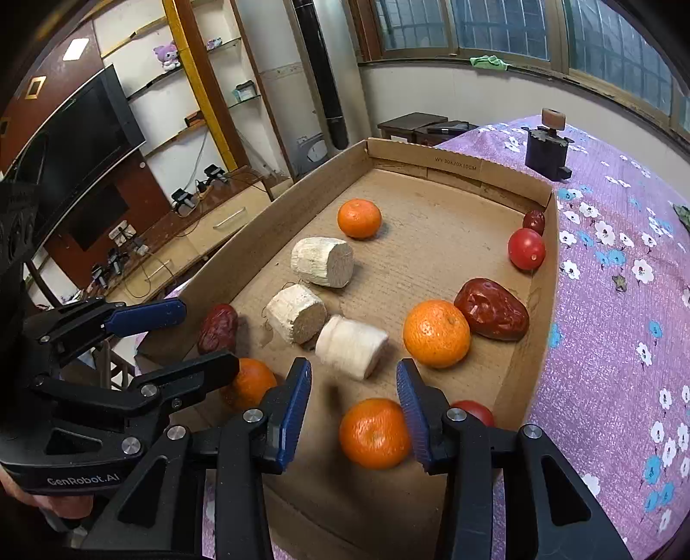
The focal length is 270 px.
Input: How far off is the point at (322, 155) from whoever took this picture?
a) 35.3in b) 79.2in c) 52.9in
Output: b
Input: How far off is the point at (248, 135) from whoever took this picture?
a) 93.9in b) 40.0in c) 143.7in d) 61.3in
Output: d
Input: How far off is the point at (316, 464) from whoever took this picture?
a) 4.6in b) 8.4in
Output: a
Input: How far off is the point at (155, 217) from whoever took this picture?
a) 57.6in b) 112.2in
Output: a
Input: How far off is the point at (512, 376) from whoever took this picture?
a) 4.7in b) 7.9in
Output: a
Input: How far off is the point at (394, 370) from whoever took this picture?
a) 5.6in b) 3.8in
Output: a
